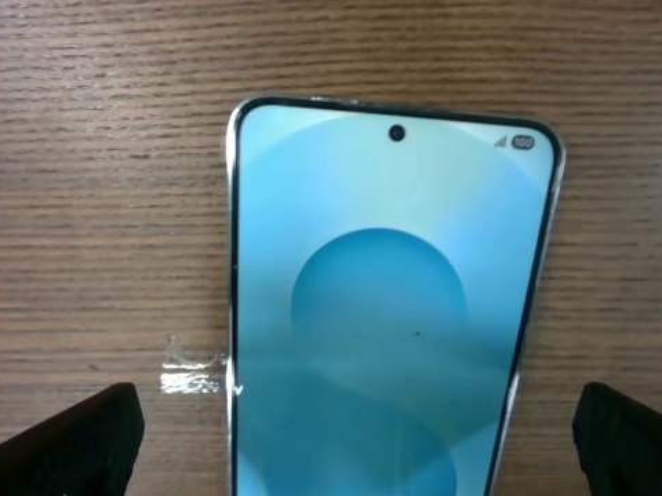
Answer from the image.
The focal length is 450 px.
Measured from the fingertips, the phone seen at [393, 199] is 0.046 metres away.
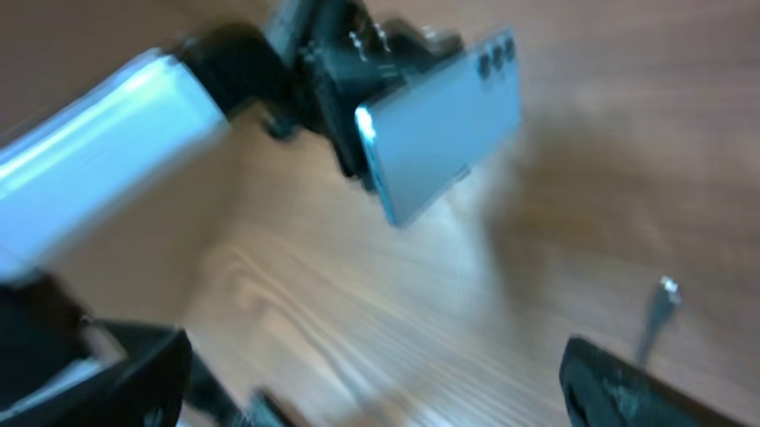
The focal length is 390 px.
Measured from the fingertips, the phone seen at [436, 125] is 0.158 metres away.
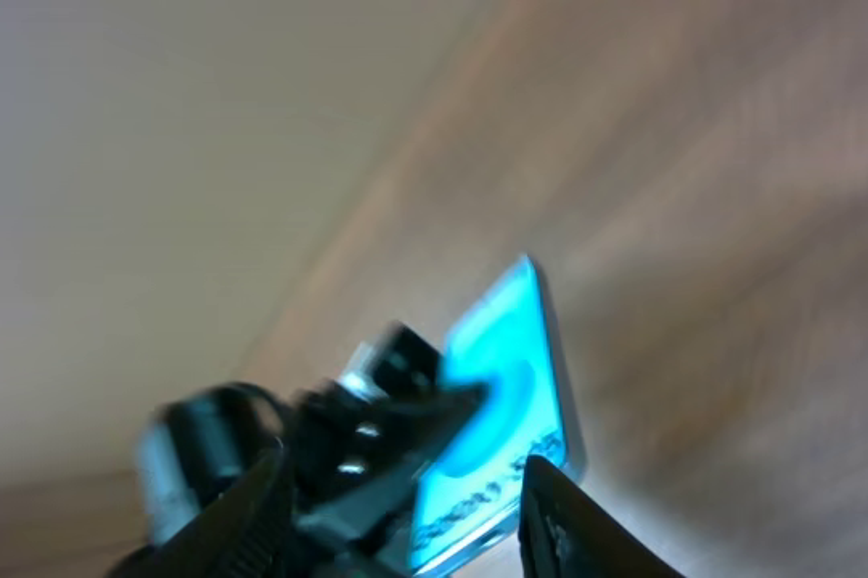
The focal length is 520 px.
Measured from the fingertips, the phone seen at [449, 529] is 0.089 metres away.
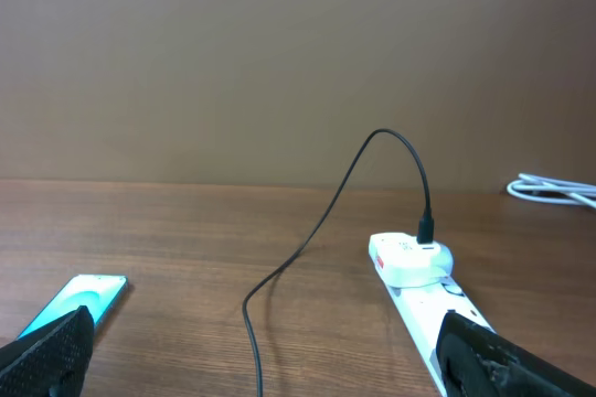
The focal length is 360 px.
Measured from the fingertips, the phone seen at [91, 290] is 0.352 metres away.
